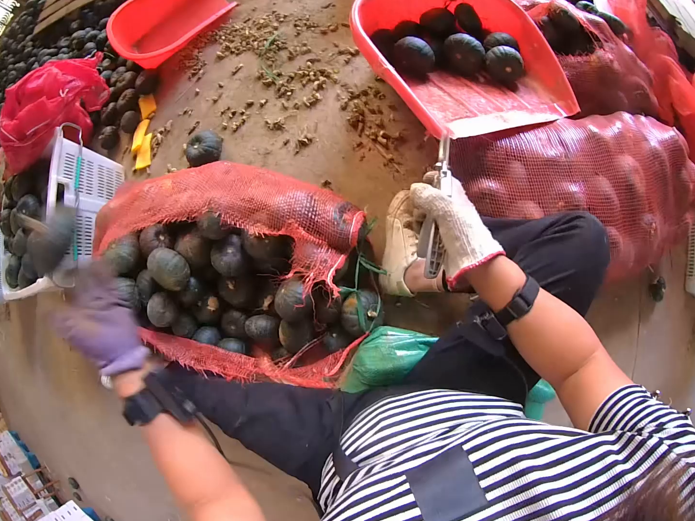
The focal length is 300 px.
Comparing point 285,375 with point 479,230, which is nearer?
point 479,230

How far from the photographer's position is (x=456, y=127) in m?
0.461

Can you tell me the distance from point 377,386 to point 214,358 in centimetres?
40.7

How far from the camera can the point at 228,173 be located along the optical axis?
604 millimetres

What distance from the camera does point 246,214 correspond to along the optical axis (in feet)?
1.814

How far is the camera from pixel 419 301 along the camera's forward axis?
0.673 meters

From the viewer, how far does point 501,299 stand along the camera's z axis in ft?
1.015

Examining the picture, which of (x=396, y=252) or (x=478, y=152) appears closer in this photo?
(x=478, y=152)

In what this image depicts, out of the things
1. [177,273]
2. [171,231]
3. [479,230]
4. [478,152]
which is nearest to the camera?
[479,230]

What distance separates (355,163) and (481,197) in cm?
32.3

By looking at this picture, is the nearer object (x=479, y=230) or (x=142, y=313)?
(x=479, y=230)

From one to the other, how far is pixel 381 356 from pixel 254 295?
0.363 meters

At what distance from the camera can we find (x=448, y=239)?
323mm

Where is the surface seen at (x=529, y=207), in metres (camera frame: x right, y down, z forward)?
(0.334, -0.094, 0.461)

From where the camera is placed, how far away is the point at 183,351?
2.060ft

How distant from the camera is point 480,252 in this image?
30.5cm

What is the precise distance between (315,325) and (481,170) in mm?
474

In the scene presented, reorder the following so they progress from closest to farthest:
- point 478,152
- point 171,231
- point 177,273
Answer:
point 478,152, point 177,273, point 171,231

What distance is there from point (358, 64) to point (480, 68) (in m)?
0.332

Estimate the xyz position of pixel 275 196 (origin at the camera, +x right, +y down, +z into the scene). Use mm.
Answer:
(-138, -123, 546)

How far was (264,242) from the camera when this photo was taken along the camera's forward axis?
58.2cm

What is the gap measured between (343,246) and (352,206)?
8.1 cm

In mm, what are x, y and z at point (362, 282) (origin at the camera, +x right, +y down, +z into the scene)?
(33, 47, 641)
